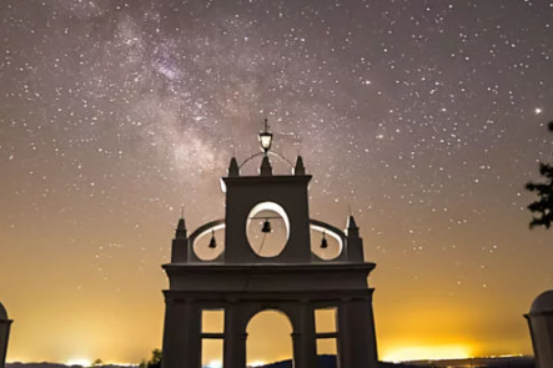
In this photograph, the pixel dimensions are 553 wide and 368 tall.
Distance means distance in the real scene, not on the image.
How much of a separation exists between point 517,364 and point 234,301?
2437 centimetres

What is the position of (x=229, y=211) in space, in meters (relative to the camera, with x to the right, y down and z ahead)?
(-2.12, 1.27, 21.82)

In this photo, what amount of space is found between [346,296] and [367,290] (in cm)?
91

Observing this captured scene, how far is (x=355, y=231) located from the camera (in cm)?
2102

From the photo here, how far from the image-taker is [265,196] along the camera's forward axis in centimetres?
2189

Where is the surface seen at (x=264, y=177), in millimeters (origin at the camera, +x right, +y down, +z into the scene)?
(-554, -245, 21955)

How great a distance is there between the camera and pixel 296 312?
19778 millimetres

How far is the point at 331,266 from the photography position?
20.1m

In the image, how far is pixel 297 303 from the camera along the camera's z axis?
65.2ft

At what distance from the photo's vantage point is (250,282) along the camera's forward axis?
20003 millimetres

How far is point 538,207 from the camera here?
54.6 feet

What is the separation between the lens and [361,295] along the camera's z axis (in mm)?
19629

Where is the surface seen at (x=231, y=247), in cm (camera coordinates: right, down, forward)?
(-192, 276, 2087)

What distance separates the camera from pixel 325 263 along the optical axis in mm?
20214
